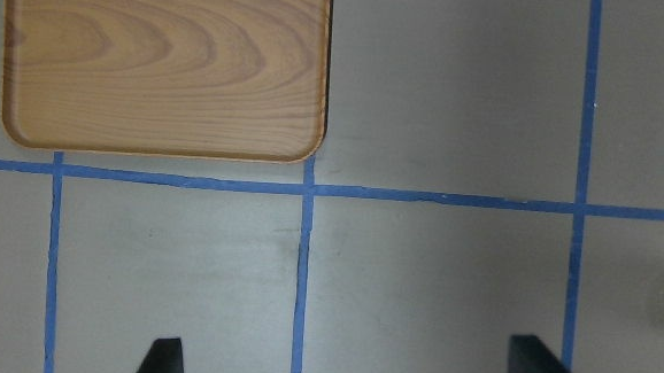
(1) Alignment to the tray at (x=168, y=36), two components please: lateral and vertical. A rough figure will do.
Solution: Left 14 centimetres; up 13 centimetres.
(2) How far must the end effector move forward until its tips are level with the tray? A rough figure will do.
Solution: 35 centimetres.
